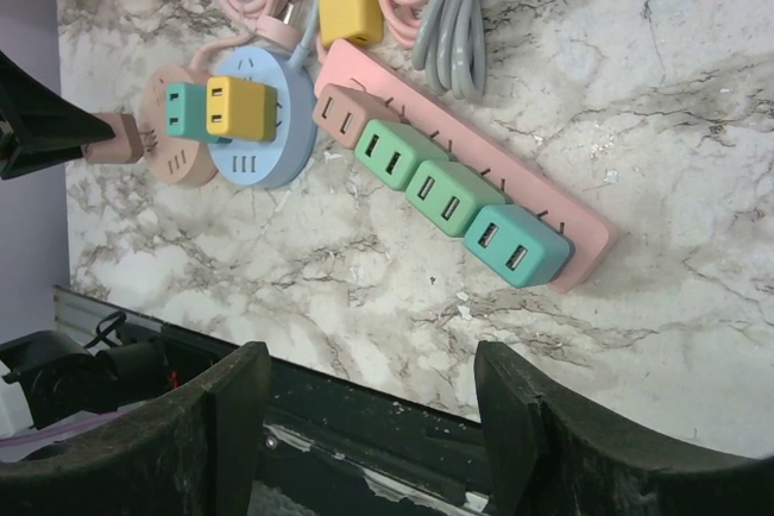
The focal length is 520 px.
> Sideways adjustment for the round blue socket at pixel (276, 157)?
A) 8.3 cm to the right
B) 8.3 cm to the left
B) 8.3 cm to the left
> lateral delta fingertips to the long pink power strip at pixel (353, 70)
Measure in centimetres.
1.9 cm to the left
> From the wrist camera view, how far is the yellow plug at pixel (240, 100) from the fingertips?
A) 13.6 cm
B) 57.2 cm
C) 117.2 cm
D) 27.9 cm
D) 27.9 cm
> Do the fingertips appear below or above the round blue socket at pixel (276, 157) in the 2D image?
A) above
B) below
B) below
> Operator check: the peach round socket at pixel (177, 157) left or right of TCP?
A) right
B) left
B) left
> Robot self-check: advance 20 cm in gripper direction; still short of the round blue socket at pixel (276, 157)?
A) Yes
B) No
A) Yes
